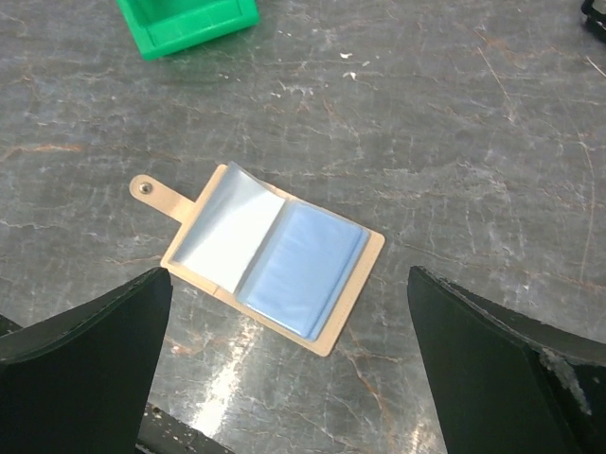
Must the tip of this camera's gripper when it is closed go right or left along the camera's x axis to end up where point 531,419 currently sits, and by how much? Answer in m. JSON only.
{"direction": "right", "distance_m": 0.046}

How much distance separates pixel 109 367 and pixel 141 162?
31.9 cm

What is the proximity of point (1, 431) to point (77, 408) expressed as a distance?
0.02 m

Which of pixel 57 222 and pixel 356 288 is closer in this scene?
pixel 356 288

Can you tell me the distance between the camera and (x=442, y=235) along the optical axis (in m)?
0.32

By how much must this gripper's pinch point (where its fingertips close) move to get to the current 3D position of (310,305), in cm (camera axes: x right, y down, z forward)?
(1.0, 4.2, 15.8)

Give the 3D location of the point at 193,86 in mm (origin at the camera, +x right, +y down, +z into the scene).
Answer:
(-110, -141, 406)

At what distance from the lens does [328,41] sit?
40.3cm

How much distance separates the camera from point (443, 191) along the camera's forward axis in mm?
333

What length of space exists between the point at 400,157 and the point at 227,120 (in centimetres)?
16.3

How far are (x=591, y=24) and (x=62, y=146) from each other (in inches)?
19.74

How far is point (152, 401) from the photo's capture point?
30.6cm

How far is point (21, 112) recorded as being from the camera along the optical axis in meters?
0.43

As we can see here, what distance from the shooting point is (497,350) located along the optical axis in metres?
0.09

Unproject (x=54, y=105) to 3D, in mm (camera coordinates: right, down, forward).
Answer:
(-263, -129, 424)

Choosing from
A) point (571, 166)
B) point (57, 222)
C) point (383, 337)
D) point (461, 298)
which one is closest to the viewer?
point (461, 298)

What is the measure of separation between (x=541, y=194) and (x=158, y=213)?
12.50 inches

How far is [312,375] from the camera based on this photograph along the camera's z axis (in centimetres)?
29.8

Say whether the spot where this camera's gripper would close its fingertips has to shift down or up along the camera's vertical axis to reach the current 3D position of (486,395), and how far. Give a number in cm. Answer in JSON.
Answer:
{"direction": "down", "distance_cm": 2.0}

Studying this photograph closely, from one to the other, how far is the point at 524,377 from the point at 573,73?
0.37 meters

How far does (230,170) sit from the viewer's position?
1.048 feet

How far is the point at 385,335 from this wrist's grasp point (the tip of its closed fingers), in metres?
0.18

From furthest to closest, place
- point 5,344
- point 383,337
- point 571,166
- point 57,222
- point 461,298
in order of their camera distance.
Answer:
point 57,222, point 571,166, point 383,337, point 461,298, point 5,344

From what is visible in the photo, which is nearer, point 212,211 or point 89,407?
point 89,407

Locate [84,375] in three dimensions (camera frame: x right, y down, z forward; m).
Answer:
(-0.047, 0.032, 0.087)

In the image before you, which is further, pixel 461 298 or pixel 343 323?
pixel 343 323

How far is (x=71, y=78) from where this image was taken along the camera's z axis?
43.4 centimetres
